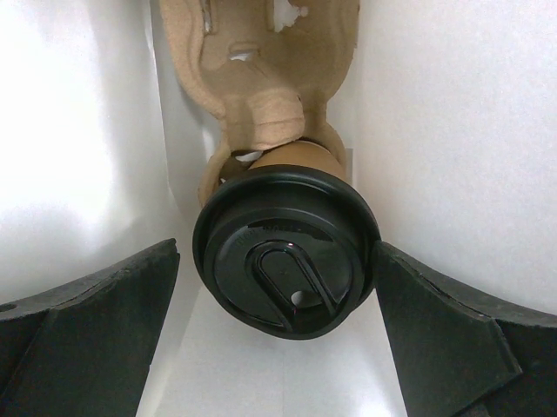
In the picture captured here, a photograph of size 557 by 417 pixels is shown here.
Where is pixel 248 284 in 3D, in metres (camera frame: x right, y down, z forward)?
(-0.015, 0.031, 0.137)

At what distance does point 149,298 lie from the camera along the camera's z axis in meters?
0.121

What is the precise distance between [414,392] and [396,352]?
0.055 ft

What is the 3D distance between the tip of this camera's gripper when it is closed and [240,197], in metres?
0.030

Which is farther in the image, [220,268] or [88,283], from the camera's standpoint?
[220,268]

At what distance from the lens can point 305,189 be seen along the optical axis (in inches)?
5.14

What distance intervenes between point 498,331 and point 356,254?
0.070 metres

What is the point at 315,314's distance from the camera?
0.147 meters

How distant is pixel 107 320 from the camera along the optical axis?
93mm

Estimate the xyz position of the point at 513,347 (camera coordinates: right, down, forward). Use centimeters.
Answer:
(3.8, 2.3, 5.6)

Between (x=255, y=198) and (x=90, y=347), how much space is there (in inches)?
2.71

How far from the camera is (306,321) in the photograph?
147 mm

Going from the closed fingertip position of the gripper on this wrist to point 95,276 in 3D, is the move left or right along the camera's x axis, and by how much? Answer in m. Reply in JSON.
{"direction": "left", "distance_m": 0.051}

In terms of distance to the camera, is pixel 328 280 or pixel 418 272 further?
pixel 328 280

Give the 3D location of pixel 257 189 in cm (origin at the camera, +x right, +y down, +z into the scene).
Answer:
(-1.1, -0.6, 13.2)

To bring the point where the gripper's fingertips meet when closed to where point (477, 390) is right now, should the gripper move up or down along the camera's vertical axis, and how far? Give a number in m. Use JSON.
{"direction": "down", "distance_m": 0.019}

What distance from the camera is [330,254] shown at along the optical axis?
0.130m

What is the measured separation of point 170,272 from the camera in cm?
14.1

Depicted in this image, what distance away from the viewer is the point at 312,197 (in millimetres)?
128

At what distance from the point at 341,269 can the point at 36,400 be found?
0.098 m

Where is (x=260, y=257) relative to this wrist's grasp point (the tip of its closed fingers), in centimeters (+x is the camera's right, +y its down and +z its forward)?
(-0.4, 0.1, -1.8)

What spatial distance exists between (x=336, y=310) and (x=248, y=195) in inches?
2.37

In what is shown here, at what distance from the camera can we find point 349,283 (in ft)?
0.447
